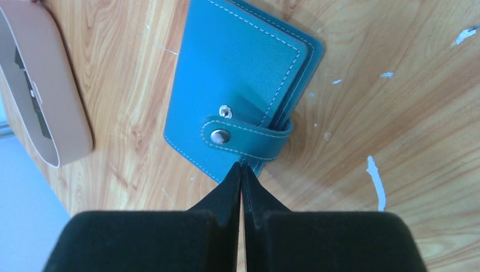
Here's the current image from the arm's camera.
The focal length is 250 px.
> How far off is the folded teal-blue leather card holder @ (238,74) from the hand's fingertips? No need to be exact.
Approx. 2 inches
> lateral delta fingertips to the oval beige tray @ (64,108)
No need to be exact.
Left by 8 inches
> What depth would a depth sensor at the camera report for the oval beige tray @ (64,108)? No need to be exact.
Approx. 11 inches
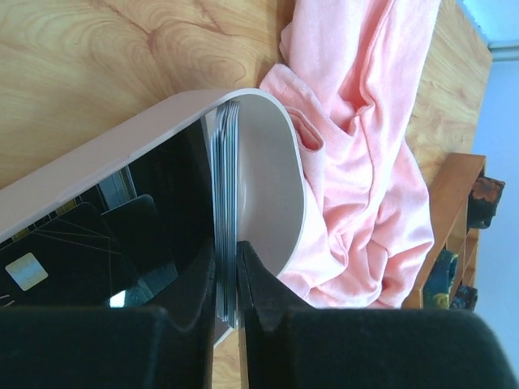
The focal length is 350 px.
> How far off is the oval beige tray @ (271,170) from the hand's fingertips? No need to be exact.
Approx. 2 inches
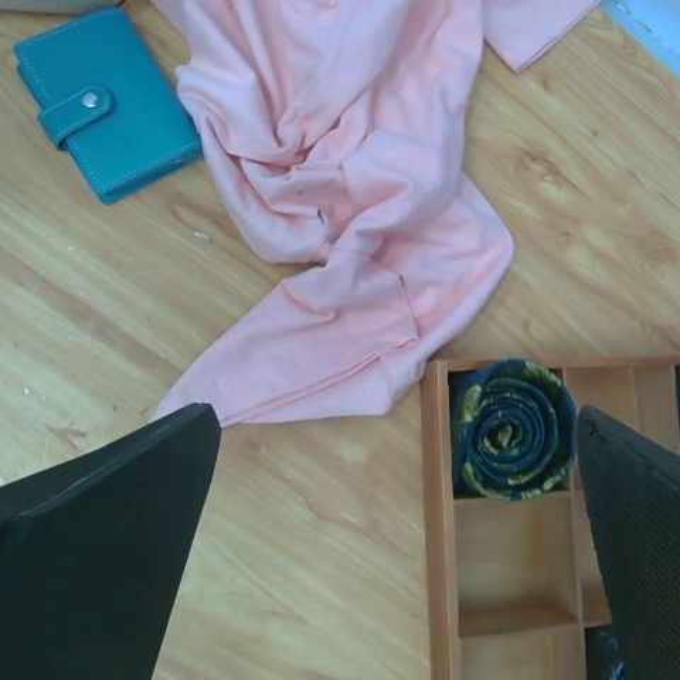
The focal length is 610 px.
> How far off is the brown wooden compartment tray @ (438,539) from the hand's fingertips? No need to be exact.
Approx. 10 inches
